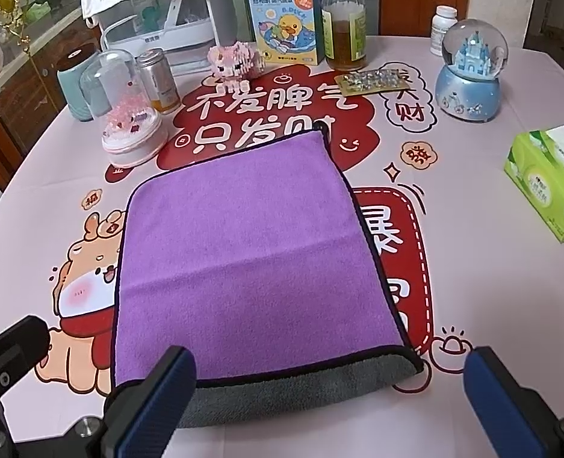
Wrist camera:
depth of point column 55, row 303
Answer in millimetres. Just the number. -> 401
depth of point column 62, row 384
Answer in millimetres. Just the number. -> 333
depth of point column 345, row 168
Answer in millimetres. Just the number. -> 460
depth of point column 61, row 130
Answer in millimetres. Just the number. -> 671
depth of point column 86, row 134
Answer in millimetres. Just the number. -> 634
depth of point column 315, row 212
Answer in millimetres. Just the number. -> 416
